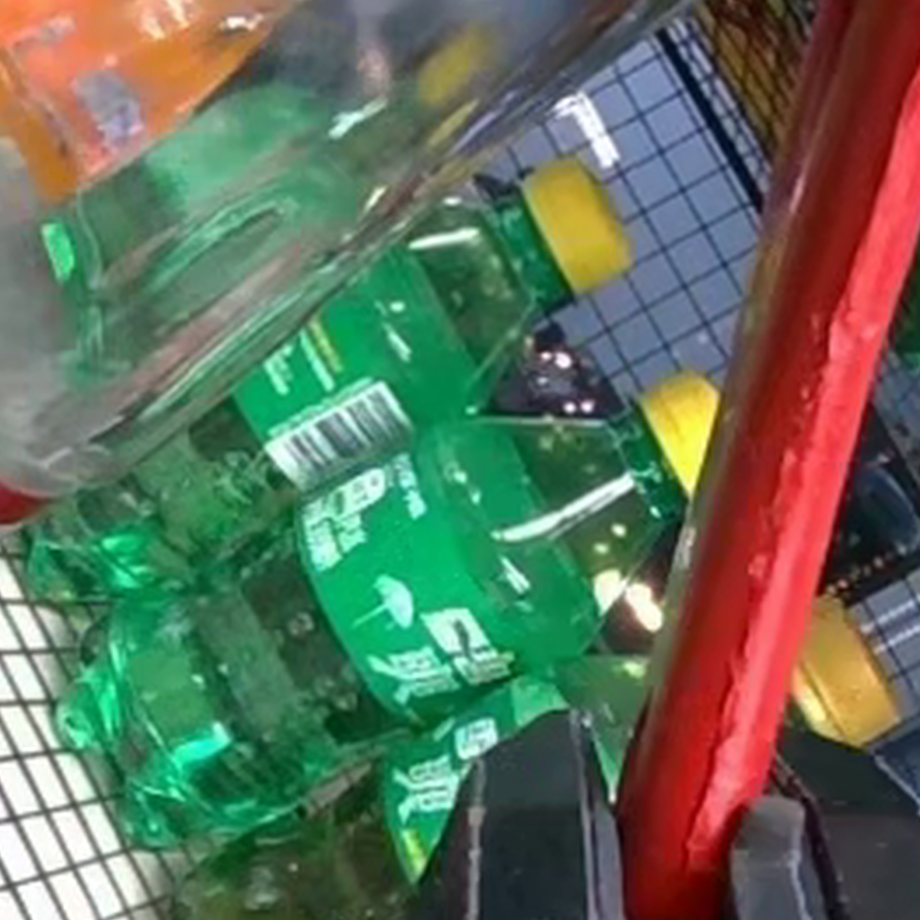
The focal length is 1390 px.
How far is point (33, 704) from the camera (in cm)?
30.0
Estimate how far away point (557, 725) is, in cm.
9.1
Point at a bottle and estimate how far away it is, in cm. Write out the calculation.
Position in the image: (404, 351)
Endpoints: (89, 600), (603, 190)
Apparent size = √((603 − 89)² + (600 − 190)²) = 657 px
Actual size ≈ 15.1 cm
Depth = focal length × actual size ÷ apparent size = 1390 × 15.1 ÷ 657 = 31.9 cm
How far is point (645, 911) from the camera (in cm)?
7.8
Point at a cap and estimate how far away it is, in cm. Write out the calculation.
Position in the image: (575, 218)
Endpoints: (547, 165), (609, 279)
Apparent size = √((609 − 547)² + (279 − 165)²) = 130 px
Actual size ≈ 2.9 cm
Depth = focal length × actual size ÷ apparent size = 1390 × 2.9 ÷ 130 = 31.0 cm
